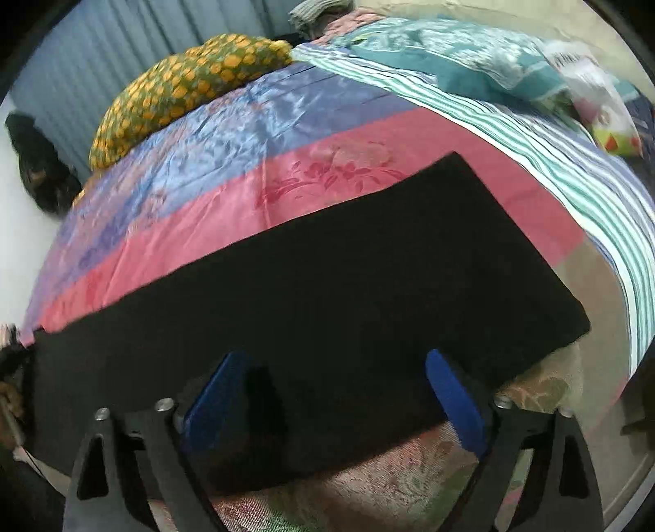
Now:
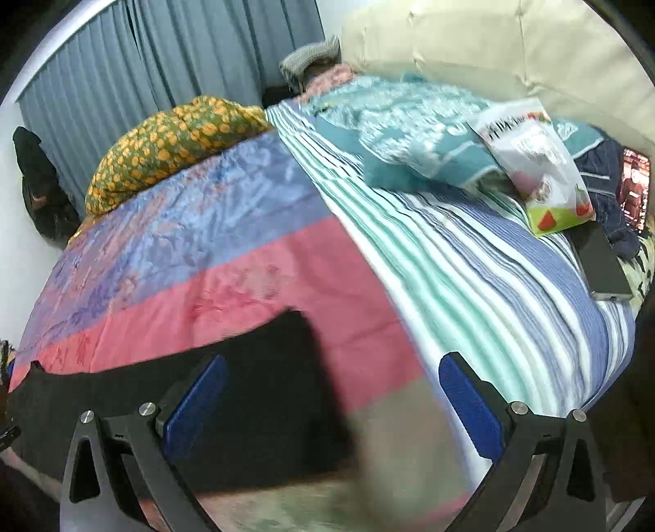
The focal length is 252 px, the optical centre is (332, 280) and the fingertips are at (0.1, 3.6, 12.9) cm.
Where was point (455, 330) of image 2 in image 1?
[587, 204]
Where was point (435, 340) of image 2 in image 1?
[578, 209]
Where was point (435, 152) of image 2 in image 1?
[517, 63]
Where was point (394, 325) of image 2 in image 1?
[542, 191]
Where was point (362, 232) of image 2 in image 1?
[461, 120]
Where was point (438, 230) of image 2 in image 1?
[530, 129]
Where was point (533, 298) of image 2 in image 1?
[629, 196]
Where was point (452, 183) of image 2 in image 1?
[530, 95]
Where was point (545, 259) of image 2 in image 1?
[621, 170]
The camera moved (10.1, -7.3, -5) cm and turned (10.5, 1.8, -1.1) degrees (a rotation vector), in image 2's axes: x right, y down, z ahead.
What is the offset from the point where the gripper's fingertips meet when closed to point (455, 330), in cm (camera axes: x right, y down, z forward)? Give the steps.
Same point in image 1: (587, 204)
Lens distortion: too large to triangulate
Estimated depth ~ 17.4 cm
Right of the camera ~ 9.4 cm
Down from the camera ~ 3.8 cm
From the fingertips = (right, down, depth) - fingertips = (9.4, 3.8, 17.4) - (0.1, 3.6, 12.9) = (9.3, 0.2, 4.5) cm
Would closing now pinch that exact spot? no
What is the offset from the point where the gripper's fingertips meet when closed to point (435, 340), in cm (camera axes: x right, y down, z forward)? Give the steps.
Same point in image 1: (578, 209)
Lens distortion: too large to triangulate
Estimated depth ~ 17.3 cm
Right of the camera ~ 7.8 cm
Down from the camera ~ 4.5 cm
From the fingertips = (right, down, depth) - fingertips = (7.8, 4.5, 17.3) - (0.1, 3.6, 12.9) = (7.7, 0.9, 4.4) cm
Would closing now pinch that exact spot? no
